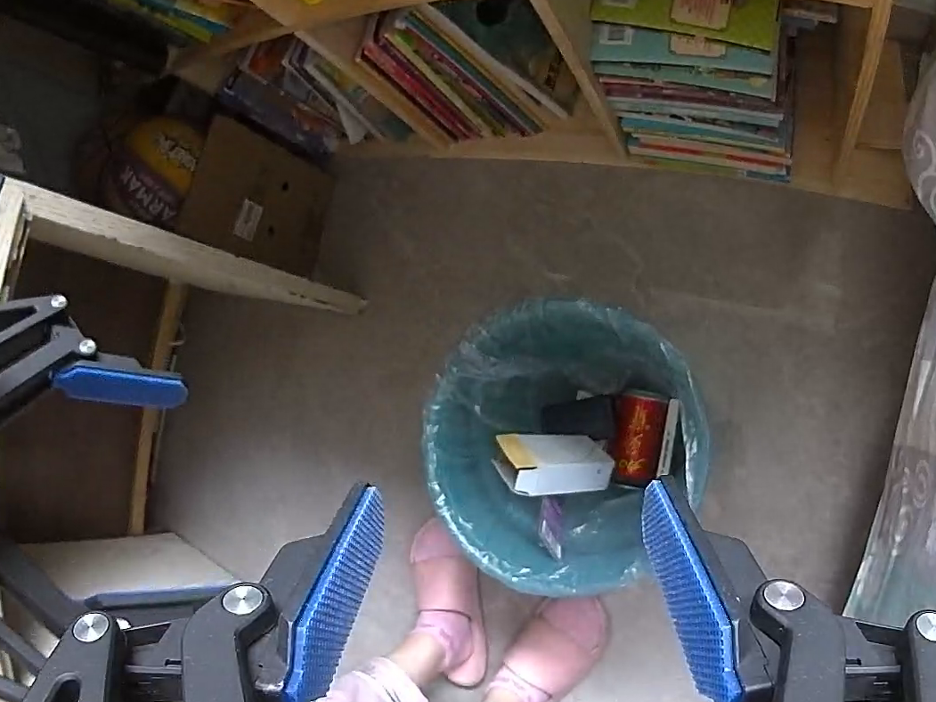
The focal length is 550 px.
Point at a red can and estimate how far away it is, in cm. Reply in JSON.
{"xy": [640, 413], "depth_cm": 59.9}
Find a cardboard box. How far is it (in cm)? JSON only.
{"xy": [260, 204], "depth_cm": 76.1}
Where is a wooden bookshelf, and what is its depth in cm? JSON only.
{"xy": [849, 87], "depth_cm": 42.1}
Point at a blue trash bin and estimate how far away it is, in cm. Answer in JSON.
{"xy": [537, 353], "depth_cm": 51.1}
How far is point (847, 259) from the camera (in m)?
0.587
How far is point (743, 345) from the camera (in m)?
0.630
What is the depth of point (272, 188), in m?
0.776
